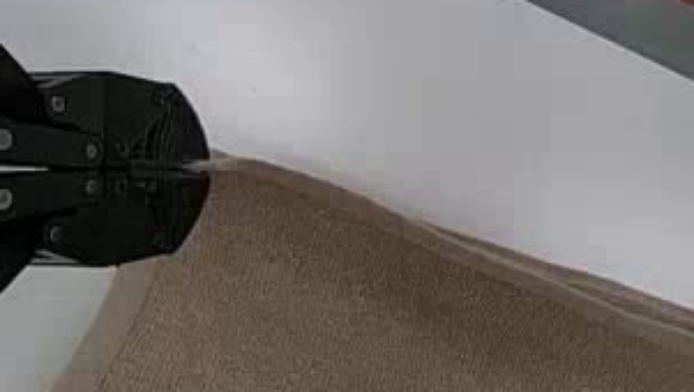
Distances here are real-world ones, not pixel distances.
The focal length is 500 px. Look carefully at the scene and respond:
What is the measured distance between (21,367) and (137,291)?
0.165ft

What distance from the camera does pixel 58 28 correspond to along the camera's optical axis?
294 millimetres

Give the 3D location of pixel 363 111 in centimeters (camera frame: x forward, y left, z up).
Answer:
(29.8, -1.0, 5.1)

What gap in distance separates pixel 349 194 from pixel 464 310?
0.08m

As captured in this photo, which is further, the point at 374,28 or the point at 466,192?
the point at 374,28

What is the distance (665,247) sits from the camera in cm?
28.4

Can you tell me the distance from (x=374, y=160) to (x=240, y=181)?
7.6cm

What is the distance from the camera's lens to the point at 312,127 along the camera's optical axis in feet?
0.94

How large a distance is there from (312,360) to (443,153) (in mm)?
139

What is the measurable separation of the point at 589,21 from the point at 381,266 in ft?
5.54

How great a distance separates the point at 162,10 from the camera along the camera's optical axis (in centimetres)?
31.1

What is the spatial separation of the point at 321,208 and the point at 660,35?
6.050 feet

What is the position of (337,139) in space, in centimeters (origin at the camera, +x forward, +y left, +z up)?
(28.7, 0.5, 3.3)

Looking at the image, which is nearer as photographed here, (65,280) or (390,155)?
(65,280)

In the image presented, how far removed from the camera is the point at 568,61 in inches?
13.55

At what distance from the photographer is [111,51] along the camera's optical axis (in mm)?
292

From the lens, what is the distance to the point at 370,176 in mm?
279

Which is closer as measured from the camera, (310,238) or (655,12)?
(310,238)

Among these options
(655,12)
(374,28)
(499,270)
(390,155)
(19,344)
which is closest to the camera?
(19,344)

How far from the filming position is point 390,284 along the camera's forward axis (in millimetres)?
246

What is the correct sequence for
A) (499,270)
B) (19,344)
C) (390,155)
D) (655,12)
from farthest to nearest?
(655,12)
(390,155)
(499,270)
(19,344)

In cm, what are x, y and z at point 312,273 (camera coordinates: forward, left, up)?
(24.5, 1.6, -3.7)

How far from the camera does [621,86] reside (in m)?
0.34
